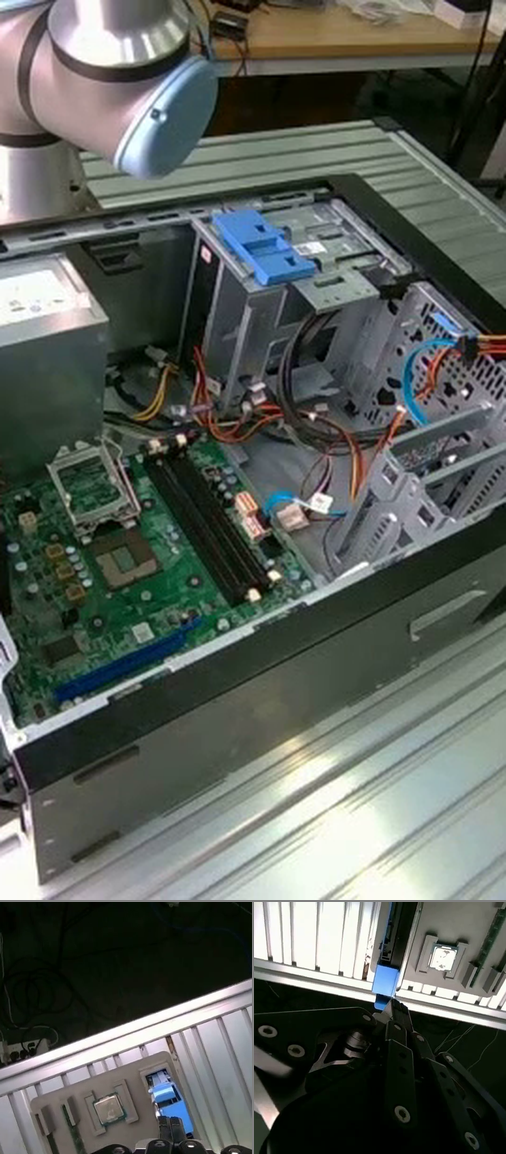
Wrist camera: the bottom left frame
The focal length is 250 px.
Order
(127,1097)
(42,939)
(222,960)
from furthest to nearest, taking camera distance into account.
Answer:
(42,939), (222,960), (127,1097)

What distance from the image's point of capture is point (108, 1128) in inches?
13.61

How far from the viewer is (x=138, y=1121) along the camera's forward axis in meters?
0.343

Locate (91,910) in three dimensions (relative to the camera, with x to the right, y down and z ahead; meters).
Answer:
(-0.164, -0.566, 1.222)

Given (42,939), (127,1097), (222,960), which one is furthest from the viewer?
(42,939)

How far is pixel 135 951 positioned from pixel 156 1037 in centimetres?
92.5

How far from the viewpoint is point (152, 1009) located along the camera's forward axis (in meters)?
1.177

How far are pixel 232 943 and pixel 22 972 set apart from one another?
1.025 meters

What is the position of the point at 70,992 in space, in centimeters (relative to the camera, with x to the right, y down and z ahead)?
(-26.3, -17.0, 122.0)

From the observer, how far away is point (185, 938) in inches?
46.59

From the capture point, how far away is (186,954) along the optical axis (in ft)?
3.868

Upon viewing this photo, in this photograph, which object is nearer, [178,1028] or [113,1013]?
[178,1028]

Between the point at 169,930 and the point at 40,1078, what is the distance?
1.041m

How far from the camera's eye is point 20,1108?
366mm

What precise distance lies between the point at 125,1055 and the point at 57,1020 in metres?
0.924

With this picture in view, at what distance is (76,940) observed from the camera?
122.5cm

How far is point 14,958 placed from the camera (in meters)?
1.255

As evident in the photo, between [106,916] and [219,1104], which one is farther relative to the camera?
[106,916]

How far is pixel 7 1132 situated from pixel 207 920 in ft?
3.930

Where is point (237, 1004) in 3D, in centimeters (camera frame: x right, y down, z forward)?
(16.3, -3.5, 34.9)

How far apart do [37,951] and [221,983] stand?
2.936ft

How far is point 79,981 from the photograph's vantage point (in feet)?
3.994

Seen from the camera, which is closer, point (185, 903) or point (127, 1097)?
point (127, 1097)
